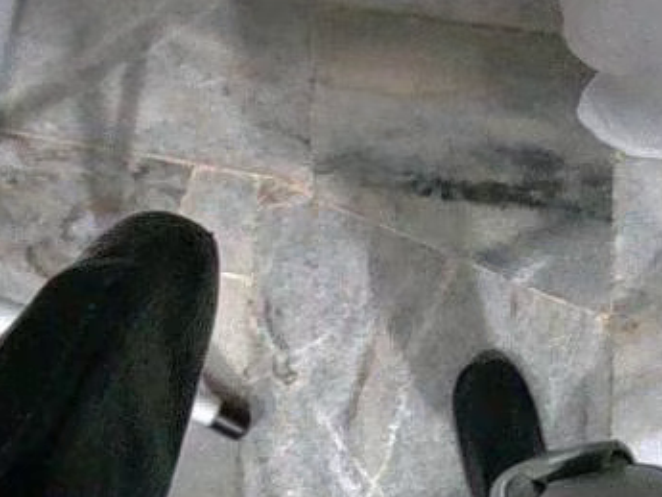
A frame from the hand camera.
Prompt: How far away from the viewer does the surface at (154, 451) sit? Roughly is fine. Say it as you would aloud.
Response: eight centimetres

Prompt: how far apart the surface at (494, 204) and the surface at (405, 190)
Roughly is fine. Say it as you would aloud.
Response: eight centimetres

Prompt: What distance separates the surface at (100, 70) from the camera? Roughly is fine. Say it as you would aloud.
Response: seventy-two centimetres

Prompt: The surface at (154, 451) is how far from the surface at (73, 141)? Roughly is fine. Say it as you would aloud.
Response: sixty-eight centimetres

